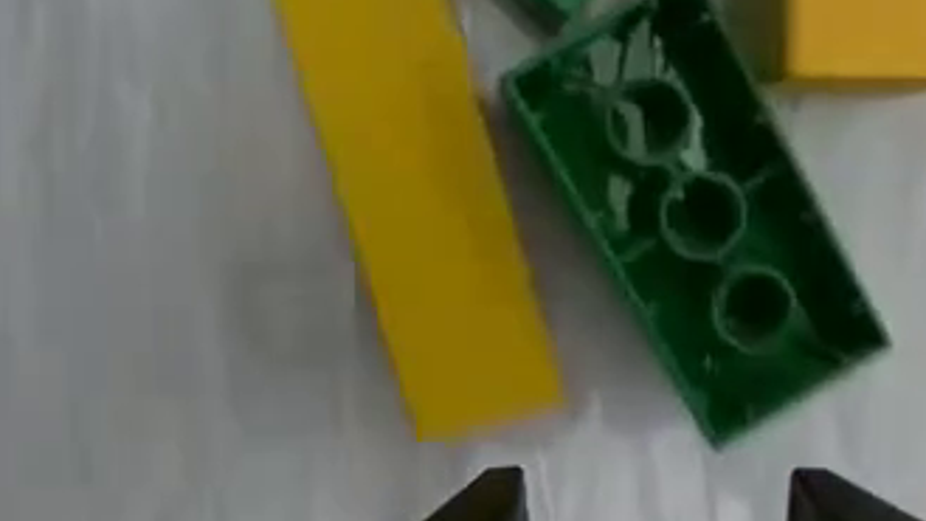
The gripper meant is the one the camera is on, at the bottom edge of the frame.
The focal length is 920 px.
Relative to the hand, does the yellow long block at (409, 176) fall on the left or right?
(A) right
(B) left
B
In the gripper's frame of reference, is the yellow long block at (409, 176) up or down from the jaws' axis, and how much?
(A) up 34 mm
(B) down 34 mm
A
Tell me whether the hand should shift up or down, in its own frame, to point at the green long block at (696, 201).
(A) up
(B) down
A
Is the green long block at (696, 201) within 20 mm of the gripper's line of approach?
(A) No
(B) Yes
A
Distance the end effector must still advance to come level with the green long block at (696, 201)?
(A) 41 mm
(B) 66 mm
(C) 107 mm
A
